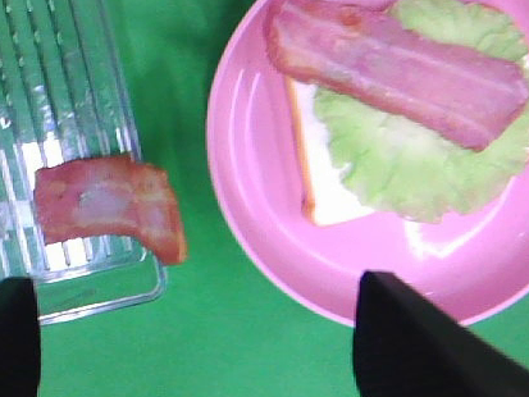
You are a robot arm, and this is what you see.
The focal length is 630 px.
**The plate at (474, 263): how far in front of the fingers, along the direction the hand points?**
0.204 metres forward.

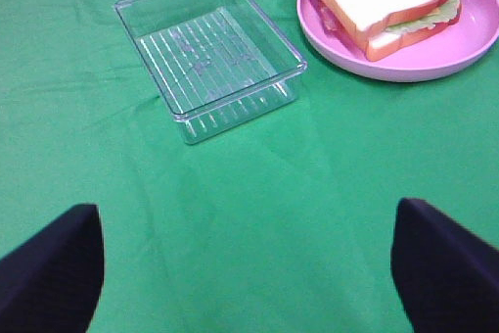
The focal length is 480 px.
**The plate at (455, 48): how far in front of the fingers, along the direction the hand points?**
0.385 metres forward.

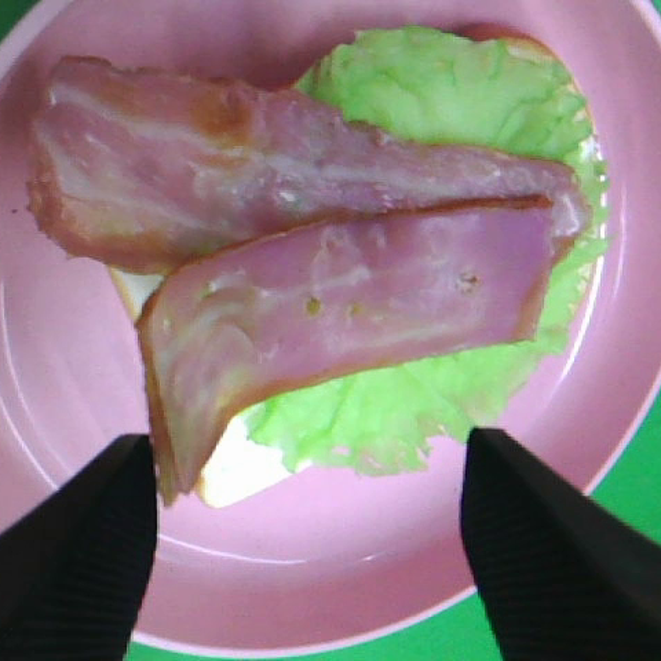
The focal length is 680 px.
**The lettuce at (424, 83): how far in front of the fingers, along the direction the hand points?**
0.060 metres forward.

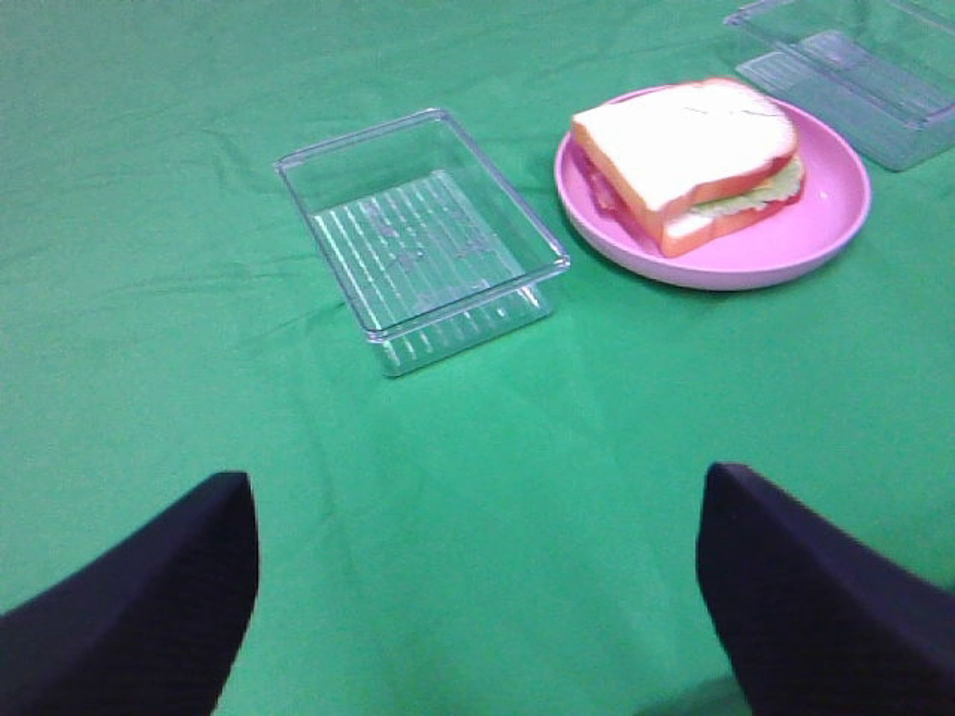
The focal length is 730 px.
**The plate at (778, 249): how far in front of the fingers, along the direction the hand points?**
0.379 metres forward.

